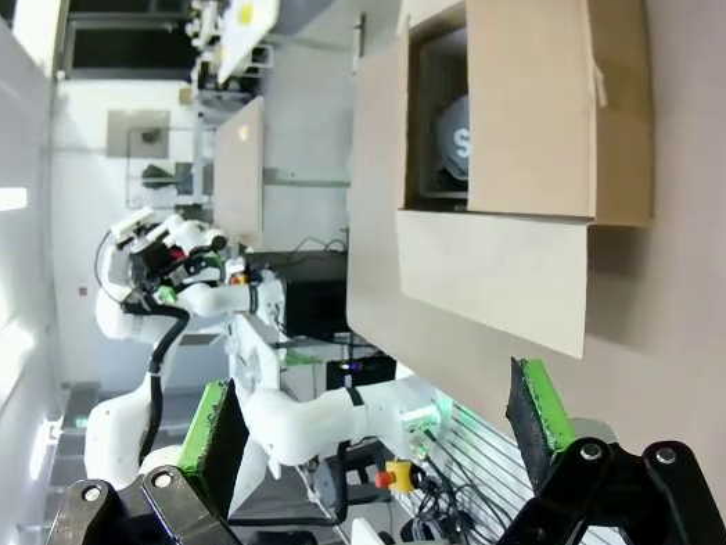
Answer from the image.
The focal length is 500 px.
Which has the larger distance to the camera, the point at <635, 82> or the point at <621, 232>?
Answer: the point at <621, 232>
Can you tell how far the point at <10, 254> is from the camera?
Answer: 3.40m
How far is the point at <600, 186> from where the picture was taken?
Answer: 0.40m
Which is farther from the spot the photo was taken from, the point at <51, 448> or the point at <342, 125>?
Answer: the point at <51, 448>
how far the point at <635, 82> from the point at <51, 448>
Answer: 5.24m
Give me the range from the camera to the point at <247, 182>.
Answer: 1.98m
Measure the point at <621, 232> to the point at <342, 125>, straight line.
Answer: 2.64m
